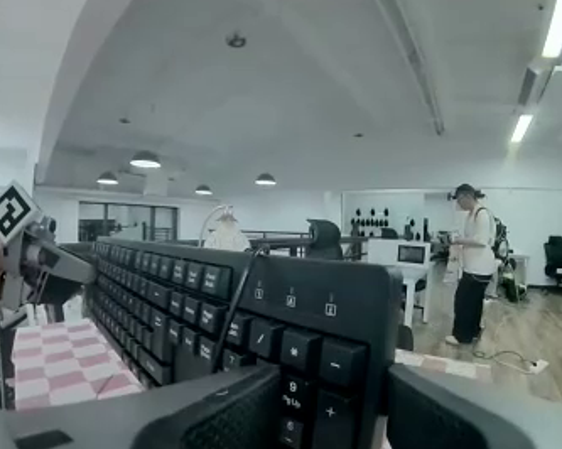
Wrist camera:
pixel (534, 203) rearward offset from pixel (483, 53):
1.46 meters
camera depth of pixel (432, 115):
4.43 meters
closest to lens, pixel (363, 113) or pixel (139, 53):
pixel (139, 53)
real distance pixel (551, 152) to pixel (483, 53):
3.37 meters
pixel (539, 265) distance to camera:
3.71 meters
pixel (551, 152) depth (from camera):
3.57 meters
